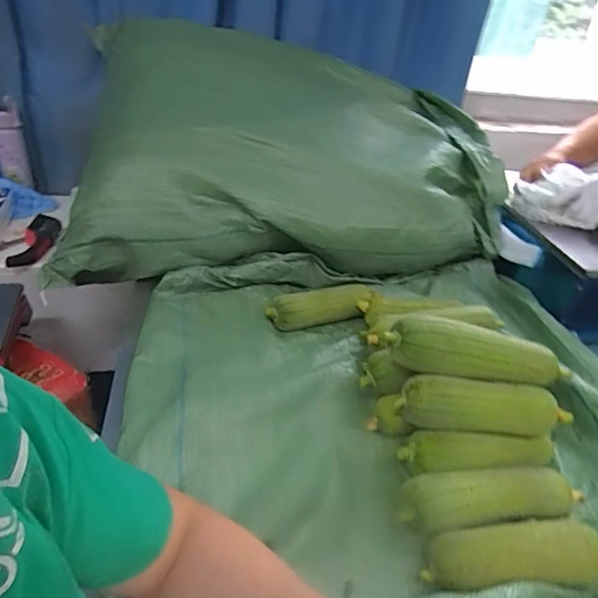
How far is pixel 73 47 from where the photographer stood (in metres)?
1.184

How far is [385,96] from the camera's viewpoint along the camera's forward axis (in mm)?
1193

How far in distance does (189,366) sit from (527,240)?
703 mm

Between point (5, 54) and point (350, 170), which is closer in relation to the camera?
point (350, 170)

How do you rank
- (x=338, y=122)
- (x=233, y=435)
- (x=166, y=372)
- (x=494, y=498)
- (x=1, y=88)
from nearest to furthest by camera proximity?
(x=494, y=498)
(x=233, y=435)
(x=166, y=372)
(x=338, y=122)
(x=1, y=88)

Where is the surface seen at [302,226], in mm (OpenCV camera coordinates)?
(6, -129, 889)

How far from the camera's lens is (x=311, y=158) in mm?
923

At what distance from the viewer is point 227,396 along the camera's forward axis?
0.691m

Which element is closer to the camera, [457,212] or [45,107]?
[457,212]

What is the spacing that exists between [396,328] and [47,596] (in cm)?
49.6

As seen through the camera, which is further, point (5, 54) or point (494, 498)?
point (5, 54)

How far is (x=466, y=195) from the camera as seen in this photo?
3.522 feet

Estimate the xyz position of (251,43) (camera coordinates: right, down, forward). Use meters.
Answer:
(-0.112, -0.598, 1.172)

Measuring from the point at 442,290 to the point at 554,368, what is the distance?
1.198 ft

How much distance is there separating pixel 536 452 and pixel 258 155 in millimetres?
655

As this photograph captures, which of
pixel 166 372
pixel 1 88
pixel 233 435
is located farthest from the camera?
pixel 1 88

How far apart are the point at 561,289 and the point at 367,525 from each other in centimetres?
62.0

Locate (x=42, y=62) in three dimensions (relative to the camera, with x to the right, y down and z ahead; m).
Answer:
(-0.610, -0.562, 1.191)

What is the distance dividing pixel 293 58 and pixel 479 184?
55.2 cm

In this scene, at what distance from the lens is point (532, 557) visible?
1.720 ft

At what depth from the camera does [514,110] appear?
1.602 metres

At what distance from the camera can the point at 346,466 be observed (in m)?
0.644

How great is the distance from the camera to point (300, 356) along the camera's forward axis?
31.91 inches
